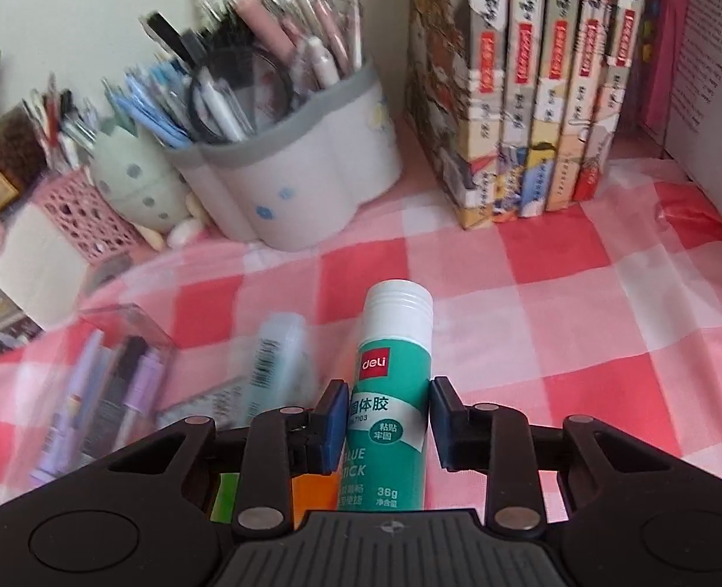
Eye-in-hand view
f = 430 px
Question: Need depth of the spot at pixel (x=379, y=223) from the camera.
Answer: ~27.8 cm

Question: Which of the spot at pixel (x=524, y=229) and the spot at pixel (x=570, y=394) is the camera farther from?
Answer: the spot at pixel (x=524, y=229)

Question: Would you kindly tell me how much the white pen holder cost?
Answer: I'm sorry, but I can't tell what the pen holder cost from this photo.

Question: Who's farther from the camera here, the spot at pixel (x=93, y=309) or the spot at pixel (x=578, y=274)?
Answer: the spot at pixel (x=93, y=309)

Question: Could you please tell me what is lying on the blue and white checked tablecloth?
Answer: The checked tablecloth is actually red, pink and white rather than blue, and it has stationery and books on it.

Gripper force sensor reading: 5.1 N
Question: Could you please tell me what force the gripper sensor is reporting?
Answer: The gripper force sensor is reporting 5.1 N.

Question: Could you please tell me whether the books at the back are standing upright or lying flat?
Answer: Standing upright

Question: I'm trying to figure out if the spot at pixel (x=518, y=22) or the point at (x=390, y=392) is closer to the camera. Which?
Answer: the point at (x=390, y=392)

